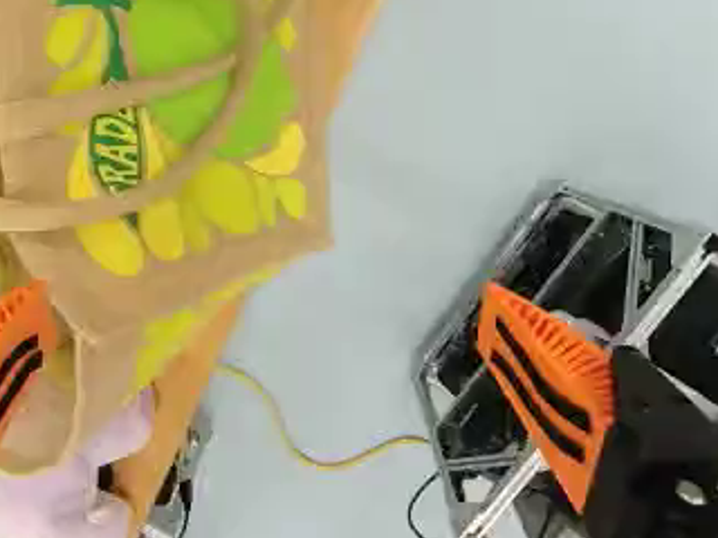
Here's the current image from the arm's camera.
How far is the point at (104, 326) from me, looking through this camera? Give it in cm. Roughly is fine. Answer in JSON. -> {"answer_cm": 28}
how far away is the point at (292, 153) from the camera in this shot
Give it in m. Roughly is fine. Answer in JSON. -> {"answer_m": 0.51}
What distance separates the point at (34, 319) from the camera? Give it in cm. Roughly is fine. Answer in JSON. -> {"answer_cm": 16}
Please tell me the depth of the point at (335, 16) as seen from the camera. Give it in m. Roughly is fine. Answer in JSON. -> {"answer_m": 0.51}
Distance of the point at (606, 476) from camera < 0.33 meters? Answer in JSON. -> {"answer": true}
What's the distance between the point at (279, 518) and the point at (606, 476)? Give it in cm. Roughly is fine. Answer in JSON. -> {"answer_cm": 149}
